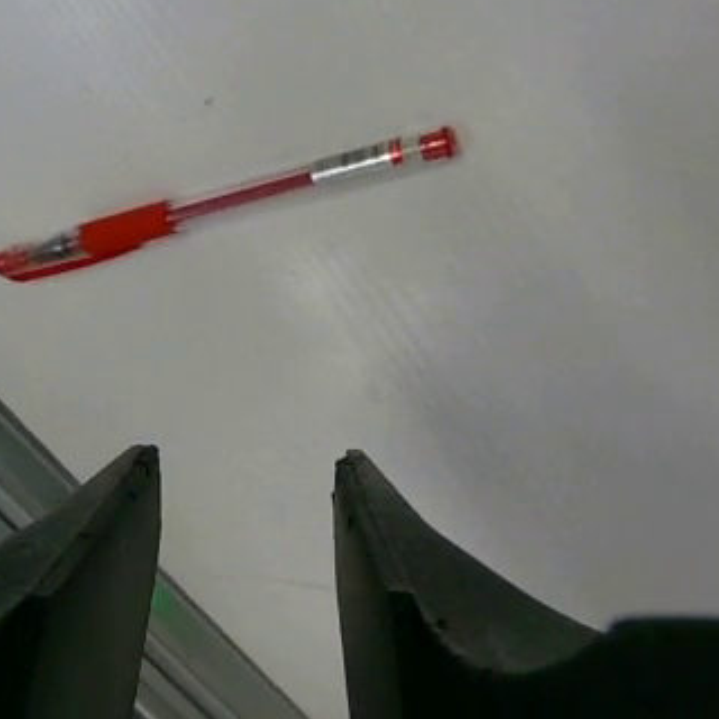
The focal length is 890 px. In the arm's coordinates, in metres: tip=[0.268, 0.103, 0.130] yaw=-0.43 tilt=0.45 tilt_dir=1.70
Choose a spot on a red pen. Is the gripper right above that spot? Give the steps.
Red pen: pixel (106, 237)
Spot straight below the gripper: (362, 229)
Error right in the picture ~ -0.077 m
Error up in the picture ~ -0.008 m
Picture right, in the arm's axes = (cos(yaw), sin(yaw)) = (cos(-0.43), sin(-0.43)) = (0.909, -0.417)
Picture up, in the arm's axes = (-sin(yaw), cos(yaw)) = (0.417, 0.909)
Move = error right * picture right + error up * picture up = -0.077 * (0.909, -0.417) + (-0.008) * (0.417, 0.909) = (-0.073, 0.025) m
New position = tip + move = (0.268, 0.103) + (-0.073, 0.025) = (0.195, 0.128) m
Distance to move = sqrt((-0.073)**2 + 0.025**2) = 0.077 m
Lined up (within 0.02 m)? 0.077 >= 0.02, so no
